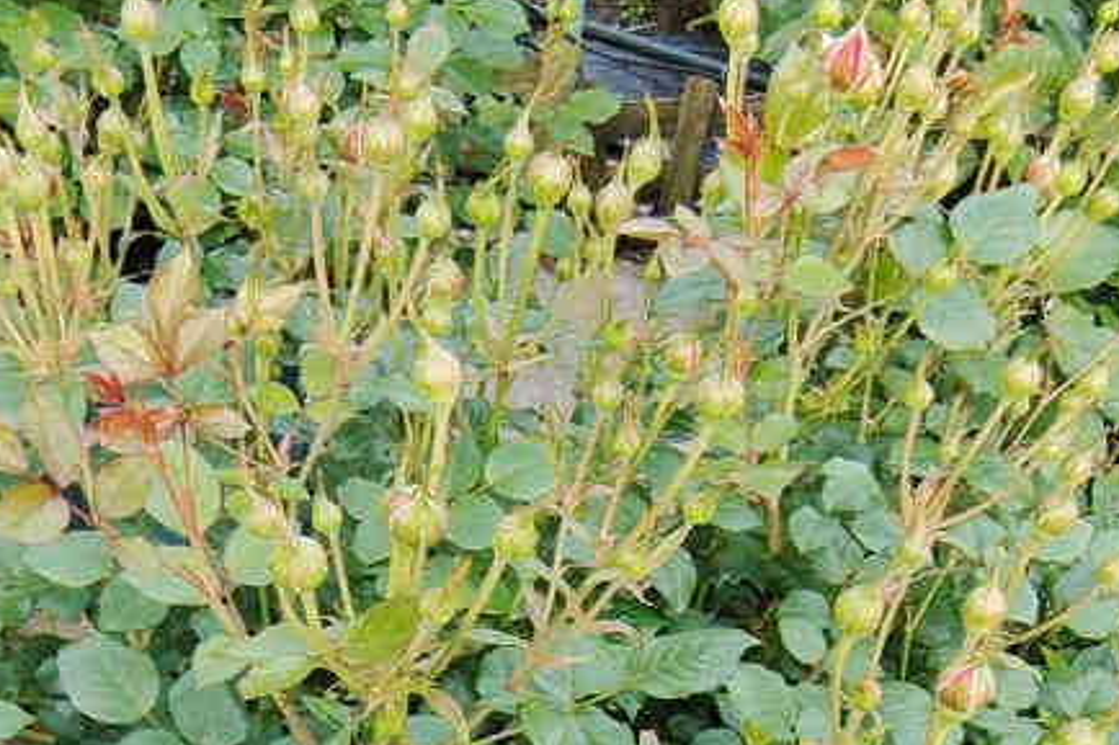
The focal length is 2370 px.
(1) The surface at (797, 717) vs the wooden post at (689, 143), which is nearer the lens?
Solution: the surface at (797, 717)
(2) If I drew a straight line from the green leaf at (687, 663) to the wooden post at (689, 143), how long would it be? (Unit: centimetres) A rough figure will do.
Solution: 149 cm
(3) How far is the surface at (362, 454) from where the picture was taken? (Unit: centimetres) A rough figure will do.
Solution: 114 cm
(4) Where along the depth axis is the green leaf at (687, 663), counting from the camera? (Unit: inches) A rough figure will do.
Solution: 40 in
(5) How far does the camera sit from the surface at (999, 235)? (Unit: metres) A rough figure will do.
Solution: 1.07 m
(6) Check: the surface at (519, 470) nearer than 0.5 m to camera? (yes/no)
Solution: no
